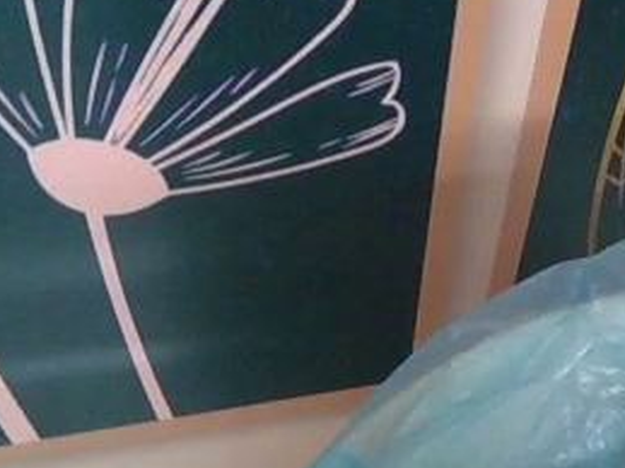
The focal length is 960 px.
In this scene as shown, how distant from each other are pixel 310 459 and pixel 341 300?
11.1 centimetres

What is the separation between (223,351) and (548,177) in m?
0.149

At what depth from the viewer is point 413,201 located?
36.1 centimetres

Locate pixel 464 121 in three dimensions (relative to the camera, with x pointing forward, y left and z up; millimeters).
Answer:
(339, -54, 40)

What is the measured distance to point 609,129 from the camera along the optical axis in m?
0.354

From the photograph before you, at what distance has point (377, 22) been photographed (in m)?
0.305

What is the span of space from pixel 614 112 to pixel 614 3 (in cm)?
4.7

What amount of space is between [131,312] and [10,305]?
41 mm

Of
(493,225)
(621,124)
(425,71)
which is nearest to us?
(425,71)

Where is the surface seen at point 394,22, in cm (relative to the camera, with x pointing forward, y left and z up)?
(30.7, -2.7, 6.6)

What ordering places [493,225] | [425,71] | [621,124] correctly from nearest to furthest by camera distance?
1. [425,71]
2. [621,124]
3. [493,225]

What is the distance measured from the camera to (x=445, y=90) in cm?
32.8

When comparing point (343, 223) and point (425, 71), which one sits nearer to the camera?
point (425, 71)

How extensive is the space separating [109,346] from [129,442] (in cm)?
6.3

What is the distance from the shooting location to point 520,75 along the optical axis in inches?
12.97

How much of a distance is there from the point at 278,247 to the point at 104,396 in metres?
0.102

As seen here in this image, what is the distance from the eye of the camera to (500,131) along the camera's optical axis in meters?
0.345

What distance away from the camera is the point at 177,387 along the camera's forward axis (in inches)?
16.04

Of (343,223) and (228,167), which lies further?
(343,223)

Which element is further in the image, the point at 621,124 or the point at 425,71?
the point at 621,124

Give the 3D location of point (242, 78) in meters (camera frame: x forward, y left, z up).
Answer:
(0.312, 0.020, 0.048)

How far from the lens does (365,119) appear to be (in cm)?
33.0

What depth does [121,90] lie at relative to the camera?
30.7 cm
